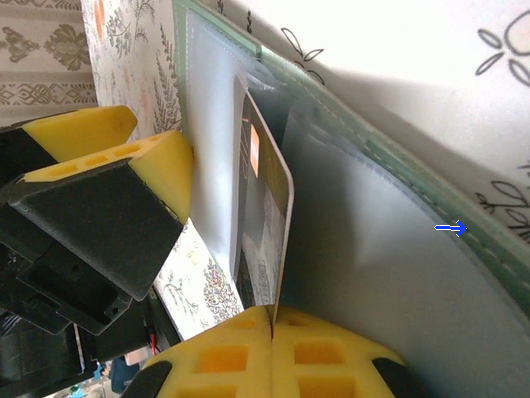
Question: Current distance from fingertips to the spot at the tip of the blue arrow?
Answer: 6.0 centimeters

